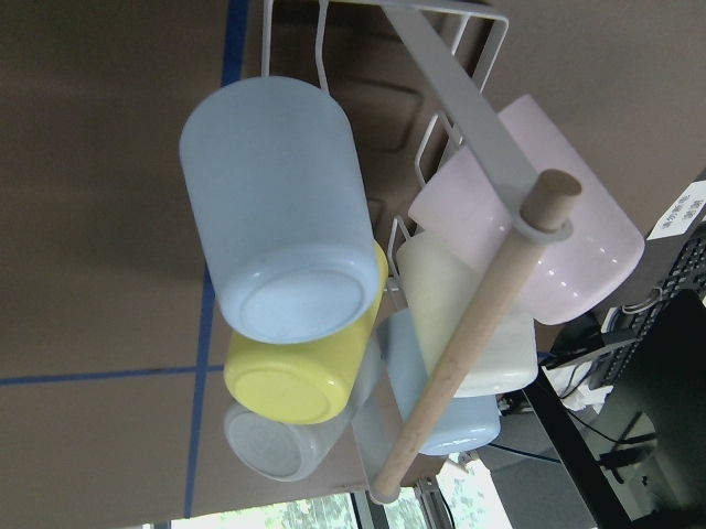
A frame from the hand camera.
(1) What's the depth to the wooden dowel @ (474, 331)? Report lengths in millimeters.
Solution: Depth: 188 millimeters.
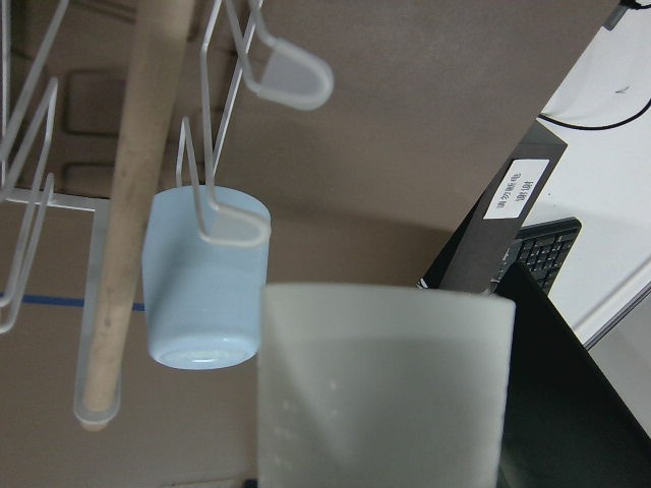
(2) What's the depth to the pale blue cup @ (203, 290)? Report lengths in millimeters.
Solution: Depth: 224 millimeters.
